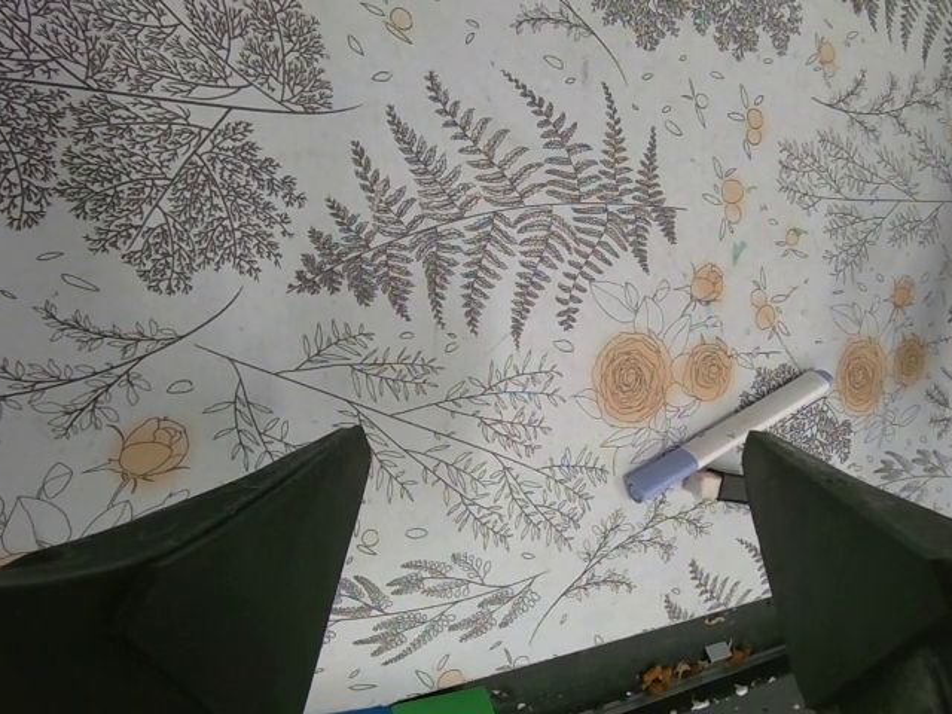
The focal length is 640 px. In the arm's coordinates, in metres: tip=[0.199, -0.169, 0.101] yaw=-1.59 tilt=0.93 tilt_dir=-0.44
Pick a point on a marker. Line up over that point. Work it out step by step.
Marker: pixel (662, 475)
Where the gripper would land: (432, 404)
Offset right in the image ≈ 0.096 m
Offset up in the image ≈ -0.033 m
Image right, in the arm's axes = (cos(yaw), sin(yaw)) = (cos(-1.59), sin(-1.59)) = (-0.019, -1.000)
Image up, in the arm's axes = (-sin(yaw), cos(yaw)) = (1.000, -0.019)
Move = offset right × image right + offset up × image up = 0.096 × (-0.019, -1.000) + (-0.033) × (1.000, -0.019) = (-0.035, -0.095) m
Target = tip + move = (0.199, -0.169) + (-0.035, -0.095) = (0.164, -0.264) m
Length of the move = √((-0.035)² + (-0.095)²) = 0.101 m
Lined up to begin with (within 0.02 m)? 0.101 ≥ 0.02, so no
